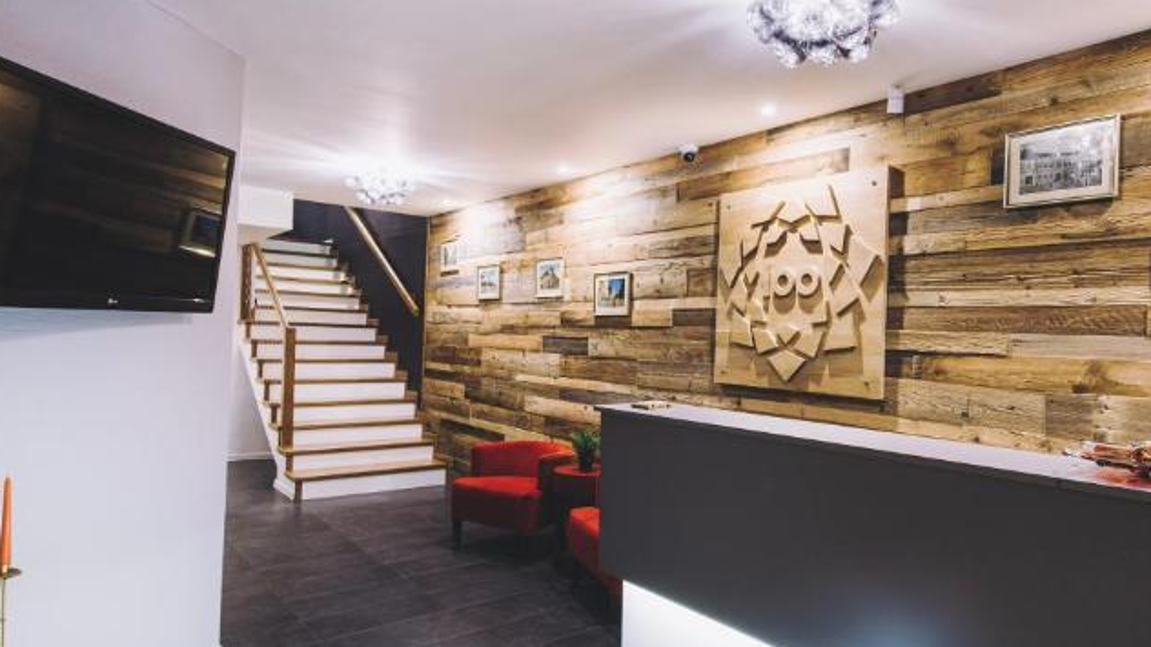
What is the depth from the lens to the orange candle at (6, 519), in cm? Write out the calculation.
Edge pixels: (9, 476), (3, 573)
Actual size across the line of sight ≈ 28.6 cm
Size in the image = √((9 - 3)² + (573 - 476)²) = 97 px
Focal length ≈ 730 px
Depth = focal length · actual size / size in the image = 730 · 28.6 / 97 = 215.2 cm
